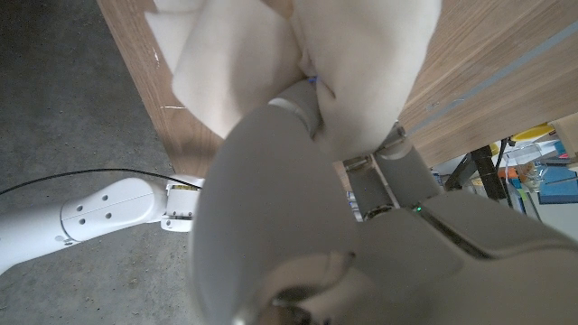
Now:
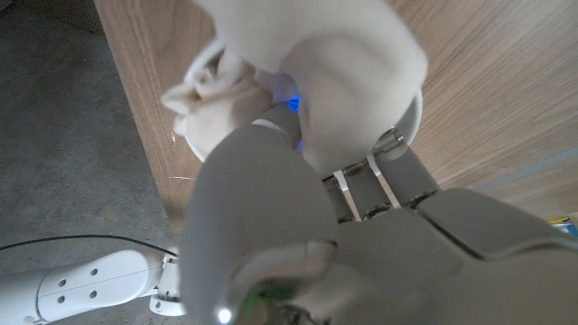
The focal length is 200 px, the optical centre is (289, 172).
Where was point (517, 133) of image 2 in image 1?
[500, 17]
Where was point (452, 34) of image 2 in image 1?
out of view
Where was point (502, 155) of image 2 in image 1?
[486, 49]
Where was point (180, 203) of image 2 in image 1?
[177, 139]
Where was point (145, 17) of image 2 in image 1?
out of view
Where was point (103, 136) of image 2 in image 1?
[88, 91]
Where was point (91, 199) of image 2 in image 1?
[93, 156]
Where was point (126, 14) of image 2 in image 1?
out of view
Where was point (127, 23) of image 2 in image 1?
out of view
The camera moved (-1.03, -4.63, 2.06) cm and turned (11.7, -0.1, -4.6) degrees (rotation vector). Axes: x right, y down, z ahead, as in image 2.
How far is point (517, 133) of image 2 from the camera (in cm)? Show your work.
Match in image 1: (500, 17)
Lens distortion: small, but non-square pixels can throw off triangulation
Depth ≈ 20.9 cm
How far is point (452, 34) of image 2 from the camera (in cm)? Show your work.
Match in image 1: out of view, so can't triangulate
Depth ≈ 13.3 cm
